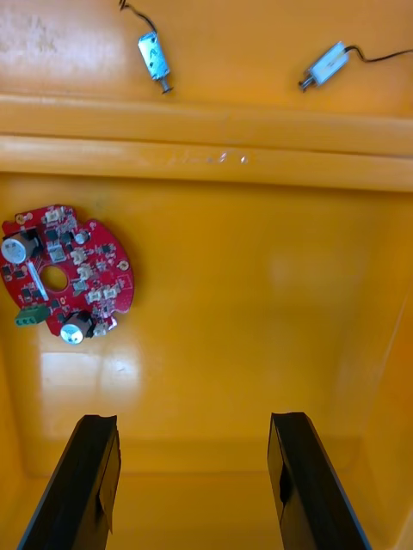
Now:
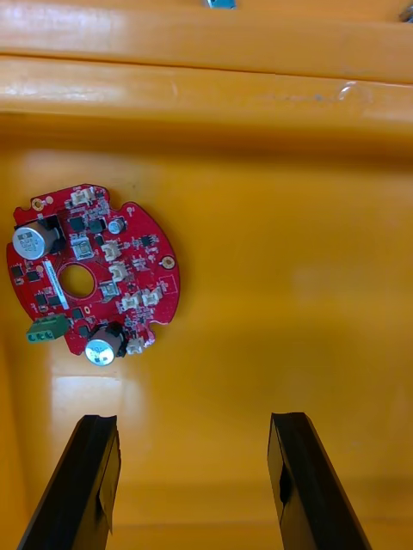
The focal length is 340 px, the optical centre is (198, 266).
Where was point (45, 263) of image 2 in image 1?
[28, 264]
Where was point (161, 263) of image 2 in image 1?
[118, 266]
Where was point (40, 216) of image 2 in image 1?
[22, 228]
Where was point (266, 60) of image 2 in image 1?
[170, 134]
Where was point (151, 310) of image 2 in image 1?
[113, 301]
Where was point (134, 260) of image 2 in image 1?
[97, 263]
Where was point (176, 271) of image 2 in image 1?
[130, 271]
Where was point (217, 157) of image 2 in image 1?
[162, 182]
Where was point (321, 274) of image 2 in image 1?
[251, 273]
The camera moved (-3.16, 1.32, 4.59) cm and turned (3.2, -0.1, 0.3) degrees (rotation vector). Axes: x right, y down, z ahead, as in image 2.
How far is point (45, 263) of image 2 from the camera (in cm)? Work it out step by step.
In image 1: (28, 264)
Lens distortion: small
Corrected for the turn = (28, 264) rotated by (-3.2, 0.1, -0.3) degrees = (29, 284)
Parallax in y = 284 − 263 = 21 px
Pixels from centre = 284 − 266 = 18 px
Depth = (focal length × move down − pixels from centre × move ahead) / parallax = (340 × 1.32 − 18 × 4.59) / 21 = (448.8 − 82.62) / 21 = 366.18 / 21 = 17.4 cm
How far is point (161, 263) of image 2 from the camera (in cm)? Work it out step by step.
In image 1: (118, 266)
Lens distortion: small
Corrected for the turn = (118, 266) rotated by (-3.2, 0.1, -0.3) degrees = (119, 285)
Parallax in x = 119 − 161 = -42 px
Pixels from centre = 119 − 198 = -79 px
Depth = (focal length × move right − pixels from centre × move ahead) / parallax = (340 × (-3.16) − (-79) × 4.59) / (-42) = (-1074.4 − (-362.61)) / (-42) = -711.79 / (-42) = 16.9 cm
